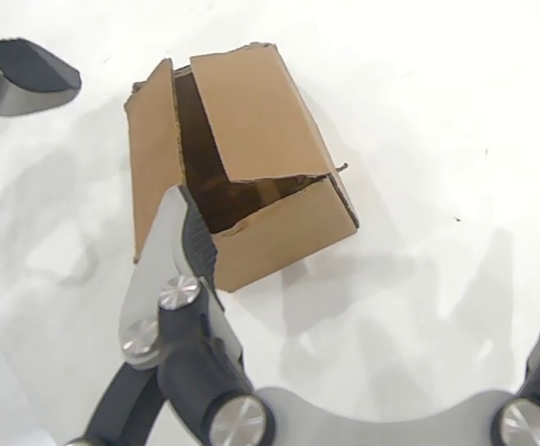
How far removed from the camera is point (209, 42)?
0.994 ft

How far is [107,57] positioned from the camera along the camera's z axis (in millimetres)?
327

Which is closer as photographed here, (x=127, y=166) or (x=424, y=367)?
(x=424, y=367)

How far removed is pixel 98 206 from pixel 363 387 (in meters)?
0.198

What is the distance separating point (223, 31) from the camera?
302 mm

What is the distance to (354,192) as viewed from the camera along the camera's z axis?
0.768ft

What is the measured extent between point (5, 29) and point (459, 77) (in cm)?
38.9

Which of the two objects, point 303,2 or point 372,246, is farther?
point 303,2

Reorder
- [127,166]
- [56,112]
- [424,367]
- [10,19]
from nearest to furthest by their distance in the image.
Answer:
[424,367]
[127,166]
[56,112]
[10,19]

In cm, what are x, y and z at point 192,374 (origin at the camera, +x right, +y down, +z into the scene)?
(-1.3, 2.7, 8.0)

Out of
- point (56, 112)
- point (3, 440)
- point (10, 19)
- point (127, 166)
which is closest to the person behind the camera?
point (127, 166)

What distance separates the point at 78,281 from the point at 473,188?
0.801ft

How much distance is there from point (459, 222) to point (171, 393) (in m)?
0.181

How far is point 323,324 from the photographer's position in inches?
8.62

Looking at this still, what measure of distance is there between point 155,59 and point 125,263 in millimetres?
153

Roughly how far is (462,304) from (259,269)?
11.0 cm

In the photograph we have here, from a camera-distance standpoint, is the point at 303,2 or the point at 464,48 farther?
the point at 303,2

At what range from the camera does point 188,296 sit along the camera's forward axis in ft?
0.302

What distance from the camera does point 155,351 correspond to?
91 mm

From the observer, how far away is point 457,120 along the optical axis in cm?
22.6

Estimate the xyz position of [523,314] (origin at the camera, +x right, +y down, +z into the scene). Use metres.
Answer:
(0.131, 0.050, 0.187)

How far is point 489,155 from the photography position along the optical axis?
21.4 centimetres

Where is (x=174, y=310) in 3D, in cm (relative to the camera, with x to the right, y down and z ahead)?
(-1.8, 1.8, 9.1)
